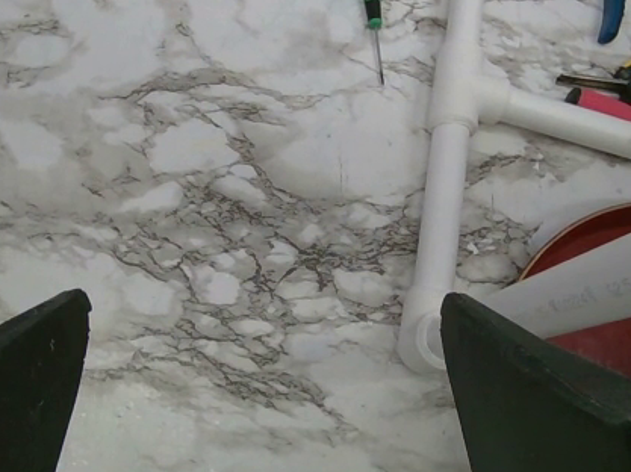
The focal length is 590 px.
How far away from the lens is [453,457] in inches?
14.32

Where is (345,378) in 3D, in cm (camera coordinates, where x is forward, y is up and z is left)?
(36.7, -8.8, -1.8)

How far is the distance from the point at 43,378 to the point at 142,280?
24.8cm

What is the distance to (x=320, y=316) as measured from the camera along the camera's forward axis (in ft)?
1.233

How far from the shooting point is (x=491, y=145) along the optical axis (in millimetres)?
439

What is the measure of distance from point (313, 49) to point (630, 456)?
1.333 feet

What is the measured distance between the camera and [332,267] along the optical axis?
0.388 m

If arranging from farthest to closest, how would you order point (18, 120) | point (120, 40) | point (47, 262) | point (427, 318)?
point (120, 40) → point (18, 120) → point (47, 262) → point (427, 318)

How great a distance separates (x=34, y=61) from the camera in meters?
0.395

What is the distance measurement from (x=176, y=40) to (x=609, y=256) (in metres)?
0.335

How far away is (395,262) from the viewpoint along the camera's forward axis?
397mm

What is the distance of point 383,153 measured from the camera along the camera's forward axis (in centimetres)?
42.1

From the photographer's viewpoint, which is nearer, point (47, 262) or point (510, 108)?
point (47, 262)

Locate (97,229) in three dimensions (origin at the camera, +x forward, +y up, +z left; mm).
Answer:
(367, 4, 137)

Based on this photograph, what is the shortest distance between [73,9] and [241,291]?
237 millimetres

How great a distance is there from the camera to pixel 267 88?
42.1cm

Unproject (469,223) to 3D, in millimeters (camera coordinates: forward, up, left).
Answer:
(416, 9, -107)

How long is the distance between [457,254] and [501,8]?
219mm

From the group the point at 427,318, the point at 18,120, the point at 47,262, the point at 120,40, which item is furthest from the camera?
the point at 120,40

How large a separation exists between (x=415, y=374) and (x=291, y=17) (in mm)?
273

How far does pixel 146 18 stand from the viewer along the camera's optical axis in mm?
421

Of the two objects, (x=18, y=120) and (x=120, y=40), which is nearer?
(x=18, y=120)

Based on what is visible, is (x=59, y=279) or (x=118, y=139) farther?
(x=118, y=139)
